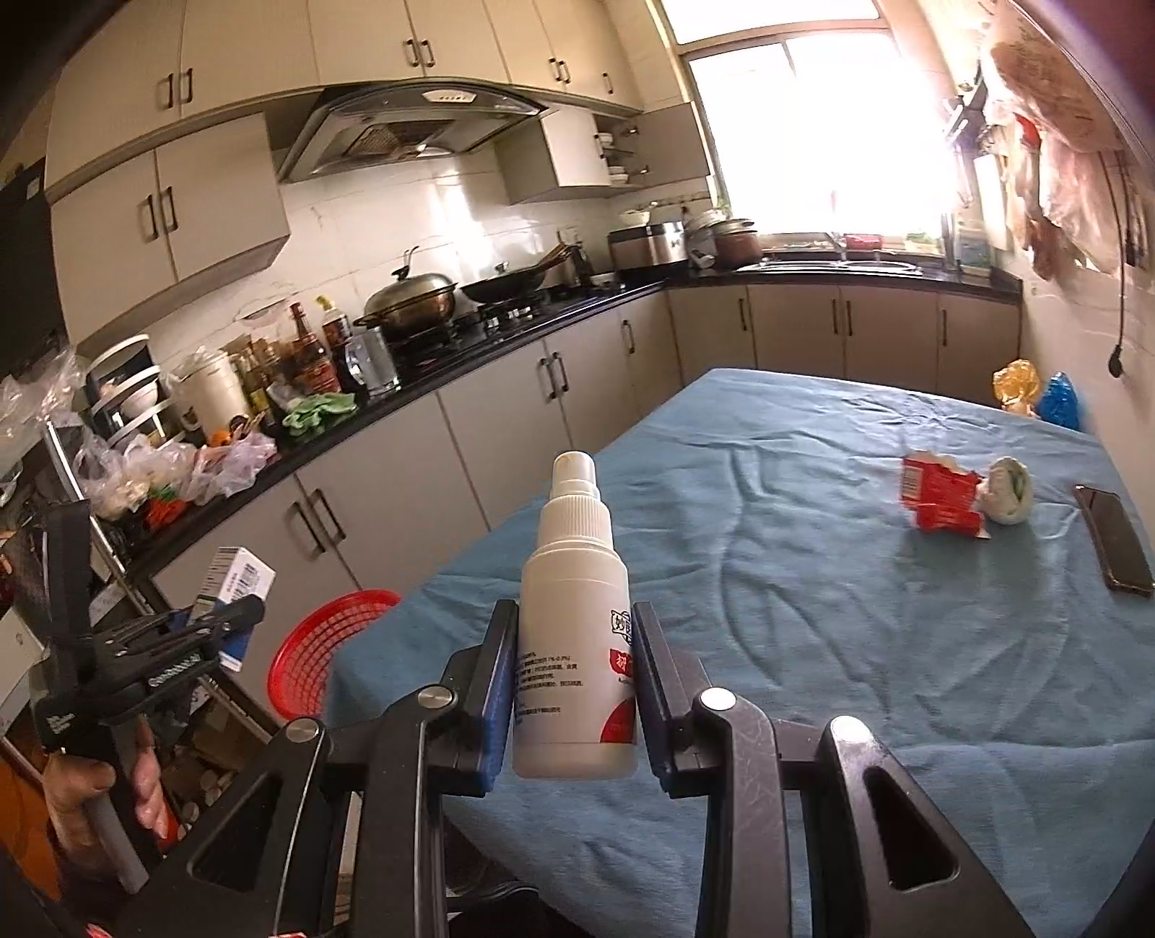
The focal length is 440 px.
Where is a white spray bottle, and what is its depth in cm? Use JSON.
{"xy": [574, 628], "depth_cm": 9.6}
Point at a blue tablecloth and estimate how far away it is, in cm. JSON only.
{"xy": [831, 578], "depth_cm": 28.6}
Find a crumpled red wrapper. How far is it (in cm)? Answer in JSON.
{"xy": [939, 498], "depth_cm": 29.1}
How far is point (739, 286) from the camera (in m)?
1.462
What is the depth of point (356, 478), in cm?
89.5
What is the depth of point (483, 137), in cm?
125.9
